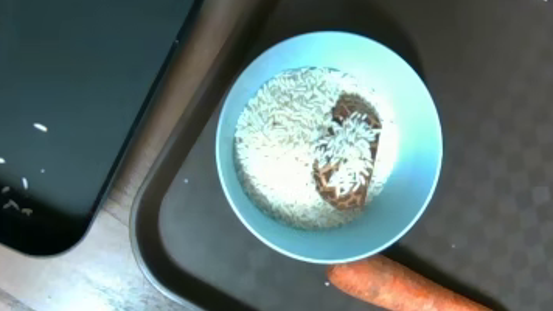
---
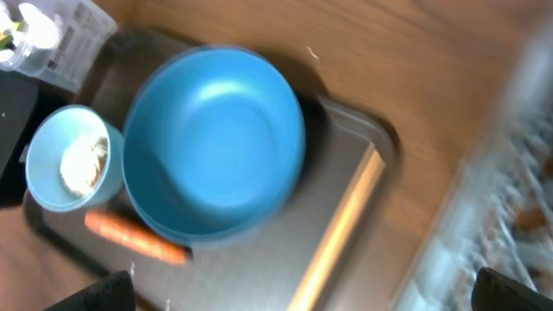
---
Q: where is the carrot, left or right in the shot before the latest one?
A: right
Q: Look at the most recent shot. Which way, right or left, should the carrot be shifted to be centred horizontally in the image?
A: right
